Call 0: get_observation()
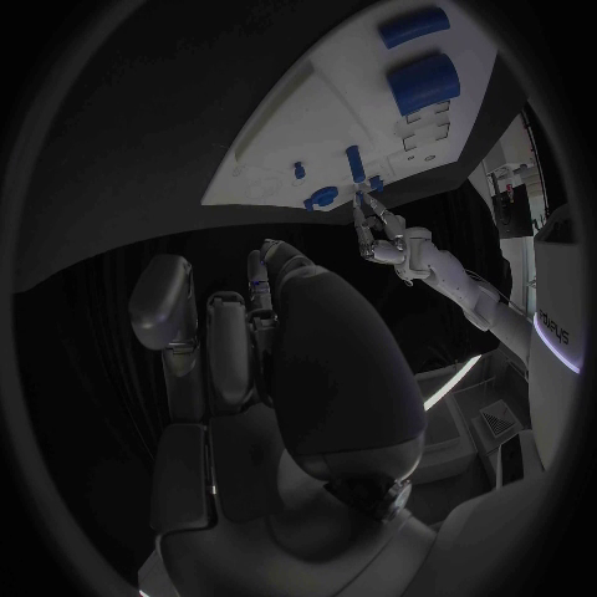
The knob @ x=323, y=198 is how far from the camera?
The distance between the lens and the knob @ x=323, y=198 is 0.329 meters.
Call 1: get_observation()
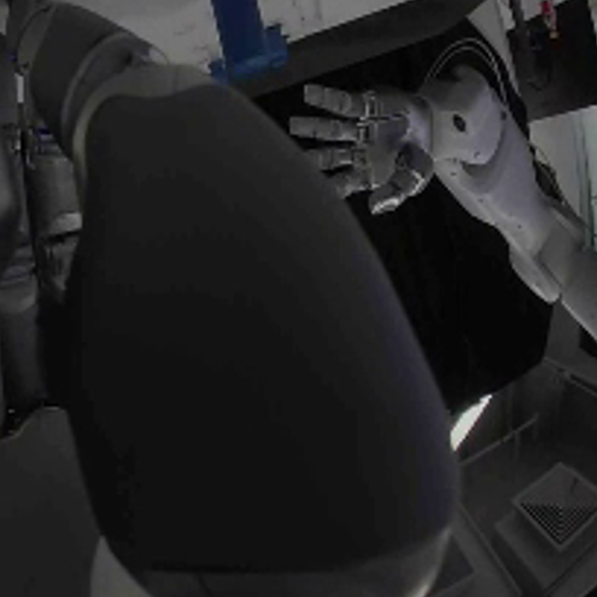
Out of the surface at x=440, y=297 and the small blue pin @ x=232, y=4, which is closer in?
Between the surface at x=440, y=297 and the small blue pin @ x=232, y=4, the one closer to the camera is the small blue pin @ x=232, y=4.
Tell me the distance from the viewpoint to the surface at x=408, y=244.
The distance from the camera to the surface at x=408, y=244 is 1.407 meters.
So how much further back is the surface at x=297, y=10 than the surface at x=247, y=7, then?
Relative to the surface at x=247, y=7, the surface at x=297, y=10 is further back by 0.129 meters.
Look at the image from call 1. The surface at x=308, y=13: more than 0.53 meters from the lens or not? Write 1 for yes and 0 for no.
0
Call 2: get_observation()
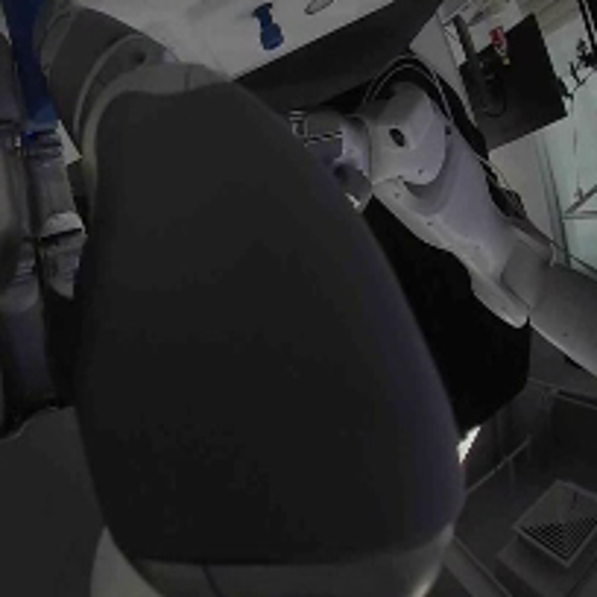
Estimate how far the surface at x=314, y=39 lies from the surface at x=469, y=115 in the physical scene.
In the real scene, the surface at x=469, y=115 and the surface at x=314, y=39 are separated by 1.429 meters, point to point.
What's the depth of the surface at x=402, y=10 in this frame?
The surface at x=402, y=10 is at a depth of 0.361 meters.
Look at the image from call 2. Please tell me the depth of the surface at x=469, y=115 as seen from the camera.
The surface at x=469, y=115 is at a depth of 1.512 meters.
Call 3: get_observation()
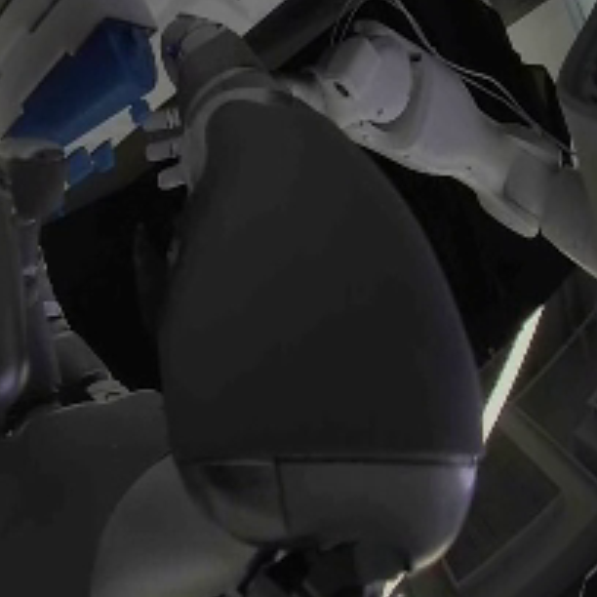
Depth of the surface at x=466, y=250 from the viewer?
From the lens, the surface at x=466, y=250 is about 1.455 meters away.
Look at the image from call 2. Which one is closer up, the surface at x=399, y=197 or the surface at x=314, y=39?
The surface at x=399, y=197 and the surface at x=314, y=39 differ in depth, and the closer of them is the surface at x=314, y=39.
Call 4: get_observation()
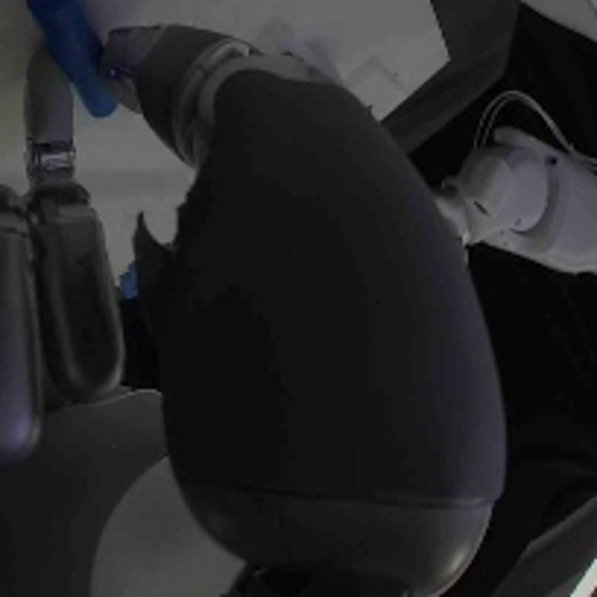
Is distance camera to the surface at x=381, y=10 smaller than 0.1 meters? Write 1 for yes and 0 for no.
0
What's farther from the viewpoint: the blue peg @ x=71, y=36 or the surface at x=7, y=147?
Of the blue peg @ x=71, y=36 and the surface at x=7, y=147, the more remote from the camera is the surface at x=7, y=147.
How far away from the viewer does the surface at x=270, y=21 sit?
The camera is separated from the surface at x=270, y=21 by 0.138 meters.
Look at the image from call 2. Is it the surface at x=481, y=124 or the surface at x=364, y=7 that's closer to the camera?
Between the surface at x=364, y=7 and the surface at x=481, y=124, the nearer to the camera turns out to be the surface at x=364, y=7.
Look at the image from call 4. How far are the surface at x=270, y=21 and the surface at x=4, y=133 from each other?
Between the surface at x=270, y=21 and the surface at x=4, y=133, the distance is 0.107 meters.
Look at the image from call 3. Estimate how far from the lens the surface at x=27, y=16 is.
The camera's distance to the surface at x=27, y=16 comes out to 0.077 meters.
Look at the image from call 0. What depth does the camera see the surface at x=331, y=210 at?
The camera is separated from the surface at x=331, y=210 by 0.510 meters.
